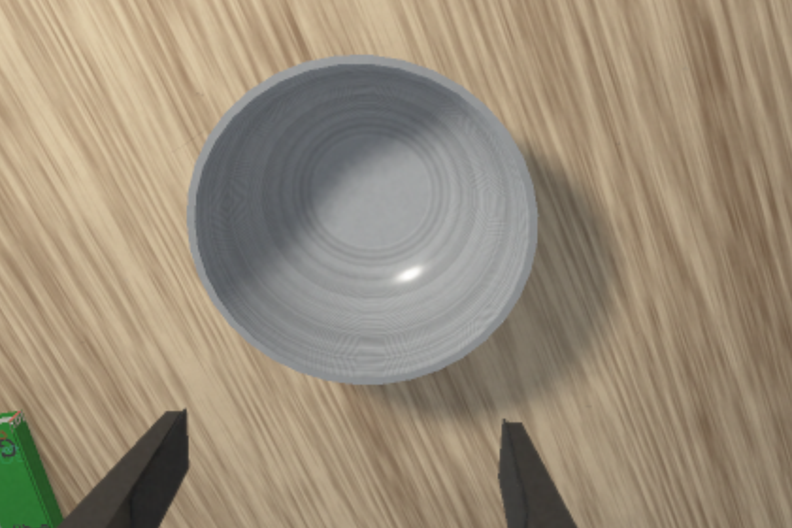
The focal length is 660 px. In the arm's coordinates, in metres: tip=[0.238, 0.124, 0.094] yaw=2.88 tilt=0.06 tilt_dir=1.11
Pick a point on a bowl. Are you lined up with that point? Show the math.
Bowl: pixel (363, 219)
Where the gripper would land: (386, 195)
Gap right in the picture: about -0.009 m
Gap up in the picture: about -0.012 m
Picture right, in the arm's axes = (cos(yaw), sin(yaw)) = (cos(2.88), sin(2.88)) = (-0.966, 0.259)
Picture up, in the arm's axes = (-sin(yaw), cos(yaw)) = (-0.259, -0.966)
Move = gap right * picture right + gap up * picture up = -0.009 * (-0.966, 0.259) + (-0.012) * (-0.259, -0.966) = (0.012, 0.009) m
New position = tip + move = (0.238, 0.124) + (0.012, 0.009) = (0.250, 0.133) m
Length of the move = sqrt(0.012^2 + 0.009^2) = 0.015 m
Lined up (within 0.02 m)? 0.015 < 0.02, so yes
